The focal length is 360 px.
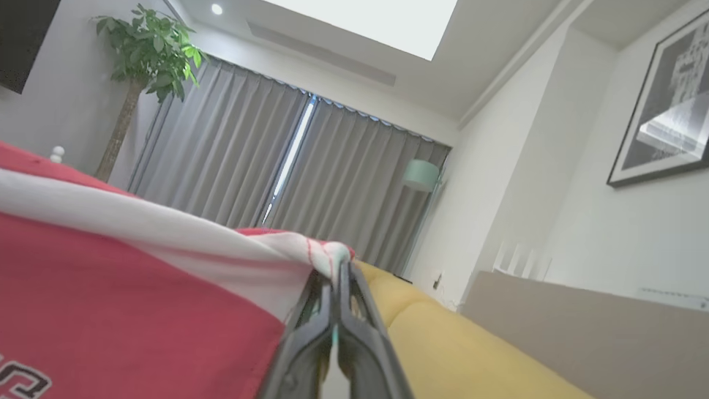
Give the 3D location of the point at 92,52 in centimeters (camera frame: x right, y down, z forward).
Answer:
(-204.6, -115.4, 279.6)

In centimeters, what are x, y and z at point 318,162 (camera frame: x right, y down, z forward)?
(-37.4, -37.8, 377.5)

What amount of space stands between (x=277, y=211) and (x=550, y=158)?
8.435ft

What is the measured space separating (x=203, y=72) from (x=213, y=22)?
0.49 m

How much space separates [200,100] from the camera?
12.578ft

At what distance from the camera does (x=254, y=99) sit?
385.2cm

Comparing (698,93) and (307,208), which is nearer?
(698,93)

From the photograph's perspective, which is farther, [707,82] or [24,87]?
[24,87]

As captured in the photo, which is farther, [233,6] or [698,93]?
[233,6]

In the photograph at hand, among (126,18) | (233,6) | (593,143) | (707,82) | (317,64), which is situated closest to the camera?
(707,82)

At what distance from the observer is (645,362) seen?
0.67m

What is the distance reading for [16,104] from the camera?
7.573ft

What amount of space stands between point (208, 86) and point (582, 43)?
3319 mm

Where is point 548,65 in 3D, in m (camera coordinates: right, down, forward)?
(1.011, -0.694, 2.025)

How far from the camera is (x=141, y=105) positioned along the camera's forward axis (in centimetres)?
352.5

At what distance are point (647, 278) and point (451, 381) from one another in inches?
31.89

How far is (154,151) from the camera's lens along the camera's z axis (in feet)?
12.25

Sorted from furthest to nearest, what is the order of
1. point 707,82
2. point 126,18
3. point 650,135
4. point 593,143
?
1. point 126,18
2. point 593,143
3. point 650,135
4. point 707,82

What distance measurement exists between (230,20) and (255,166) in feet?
4.67

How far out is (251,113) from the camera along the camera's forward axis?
382.9cm

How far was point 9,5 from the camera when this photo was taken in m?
2.00

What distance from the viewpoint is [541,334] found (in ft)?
3.35

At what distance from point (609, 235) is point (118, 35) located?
347.0 centimetres
